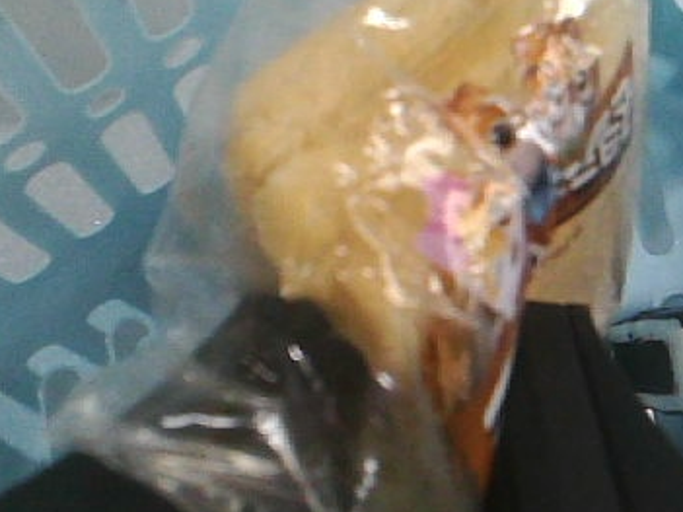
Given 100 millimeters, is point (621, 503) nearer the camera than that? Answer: yes
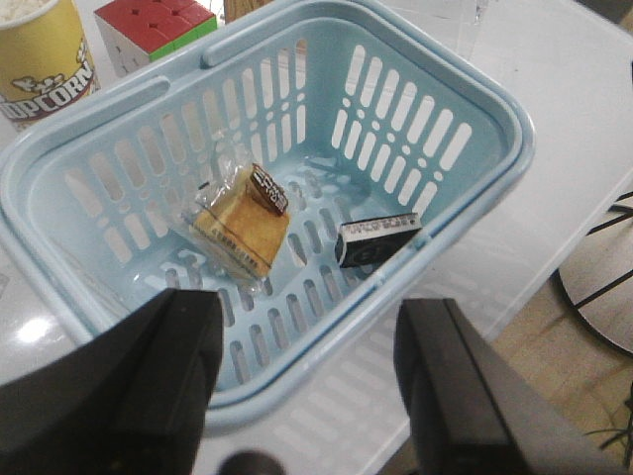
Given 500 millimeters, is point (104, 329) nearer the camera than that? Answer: yes
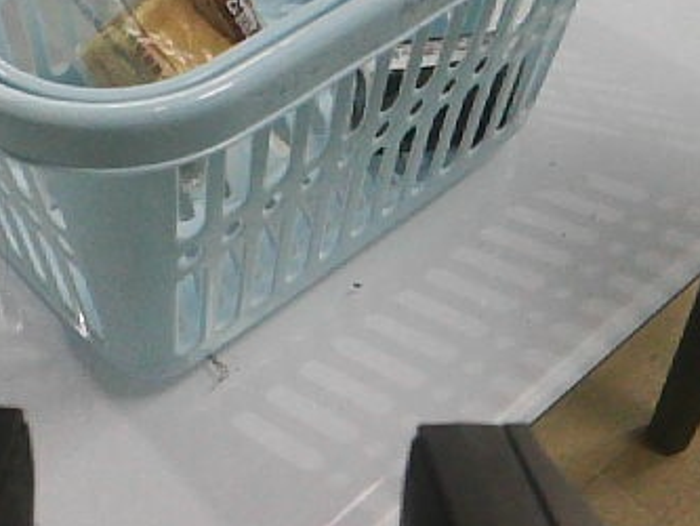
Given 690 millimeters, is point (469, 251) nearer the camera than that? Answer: yes
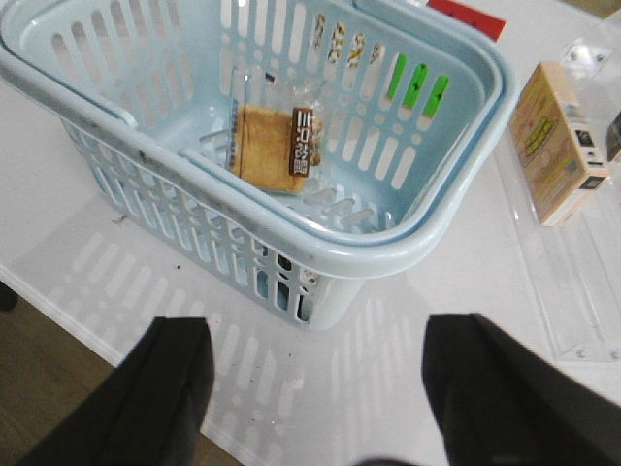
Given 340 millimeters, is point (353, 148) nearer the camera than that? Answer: no
